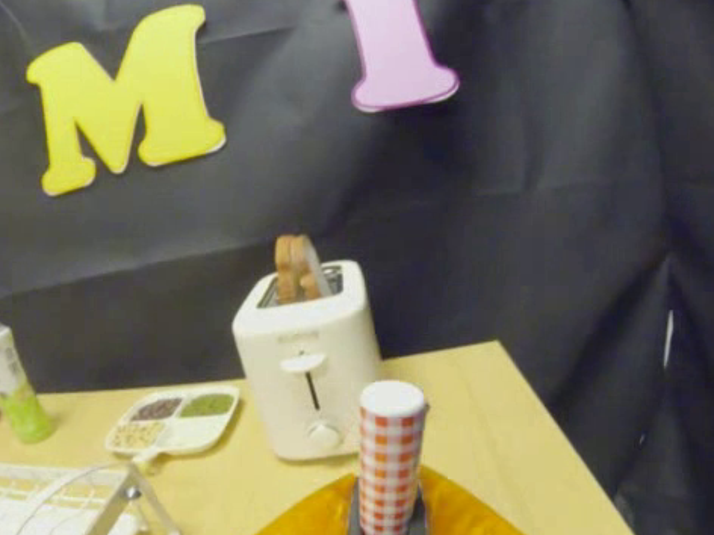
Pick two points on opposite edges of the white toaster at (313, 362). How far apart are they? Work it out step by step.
True size ≈ 12.4 cm
Endpoints: (245, 376), (377, 350)
Size in pixels = √((377 − 245)² + (376 − 350)²) = 135 px
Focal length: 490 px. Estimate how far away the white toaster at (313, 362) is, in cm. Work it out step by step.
Distance = focal length × true size / size in pixels = 490 × 12.4 / 135 = 45.0 cm
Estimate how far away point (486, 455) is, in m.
0.423
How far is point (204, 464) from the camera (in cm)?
45.8
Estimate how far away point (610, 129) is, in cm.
74.5
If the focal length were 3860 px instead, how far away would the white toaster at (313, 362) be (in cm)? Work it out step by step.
Distance = focal length × true size / size in pixels = 3860 × 12.4 / 135 = 354.5 cm
